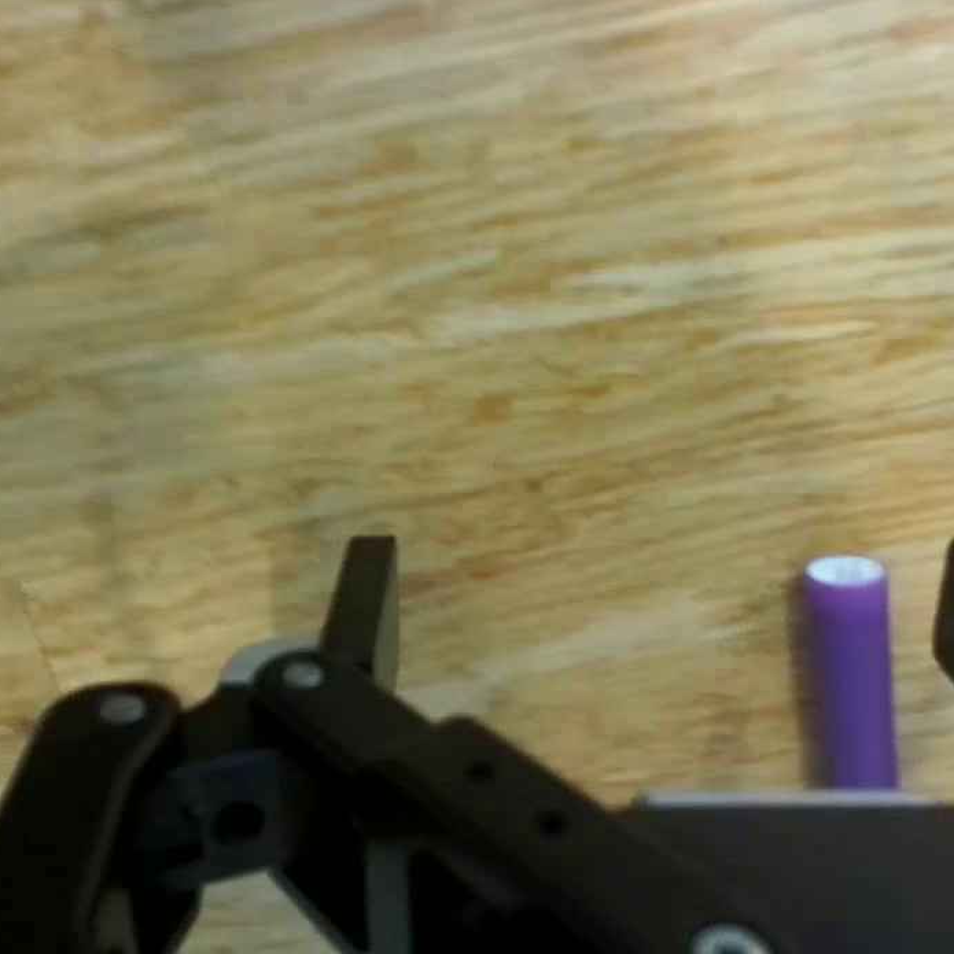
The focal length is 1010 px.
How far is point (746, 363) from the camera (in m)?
0.23
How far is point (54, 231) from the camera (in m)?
0.23
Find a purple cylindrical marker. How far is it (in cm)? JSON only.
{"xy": [842, 578], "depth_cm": 22.9}
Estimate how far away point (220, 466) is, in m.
0.24
